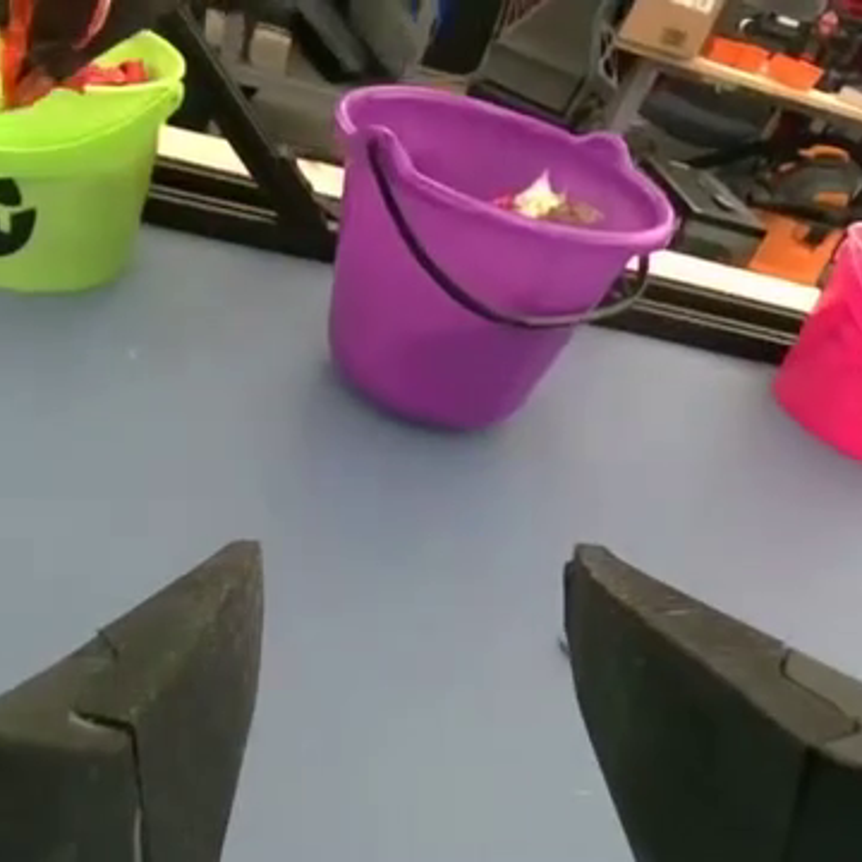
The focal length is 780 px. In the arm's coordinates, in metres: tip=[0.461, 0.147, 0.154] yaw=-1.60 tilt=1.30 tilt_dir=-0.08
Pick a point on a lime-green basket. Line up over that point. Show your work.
Lime-green basket: at (25, 144)
Going straight down, the gripper lands: below the image
Offset right in the image ~ -0.147 m
Offset up in the image ~ 0.281 m
Image right, in the arm's axes = (cos(yaw), sin(yaw)) = (cos(-1.60), sin(-1.60)) = (-0.029, -1.000)
Image up, in the arm's axes = (-sin(yaw), cos(yaw)) = (1.000, -0.029)
Move = offset right * image right + offset up * image up = -0.147 * (-0.029, -1.000) + 0.281 * (1.000, -0.029) = (0.285, 0.139) m
New position = tip + move = (0.461, 0.147) + (0.285, 0.139) = (0.746, 0.286) m
Distance to move = sqrt(0.285**2 + 0.139**2) = 0.317 m
Lined up already (within 0.02 m)? 0.317 >= 0.02, so no
